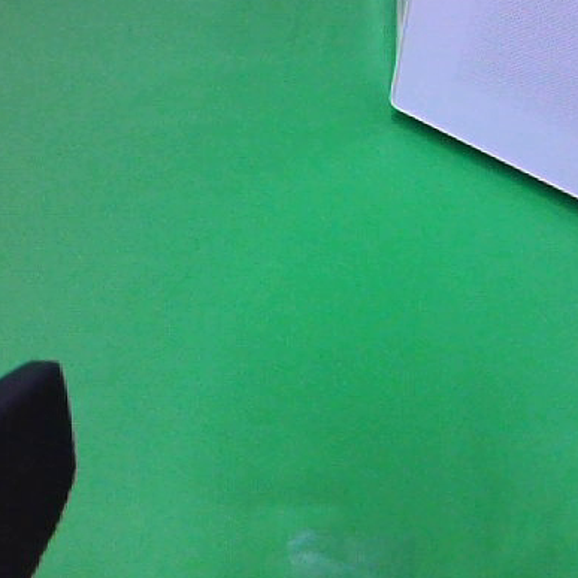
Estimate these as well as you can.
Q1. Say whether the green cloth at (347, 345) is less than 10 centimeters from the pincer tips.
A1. No.

